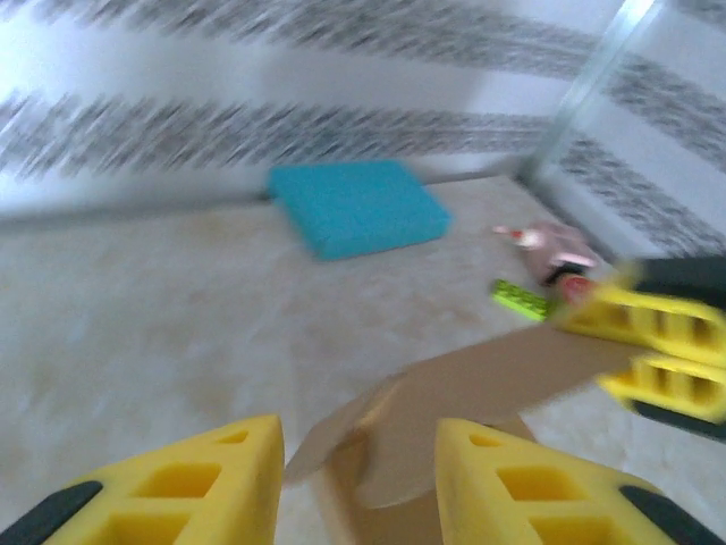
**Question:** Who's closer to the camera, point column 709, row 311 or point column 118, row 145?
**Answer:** point column 709, row 311

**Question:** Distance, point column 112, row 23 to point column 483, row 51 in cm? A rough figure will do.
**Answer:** 43 cm

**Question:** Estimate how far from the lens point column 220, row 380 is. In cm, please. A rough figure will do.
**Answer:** 35 cm

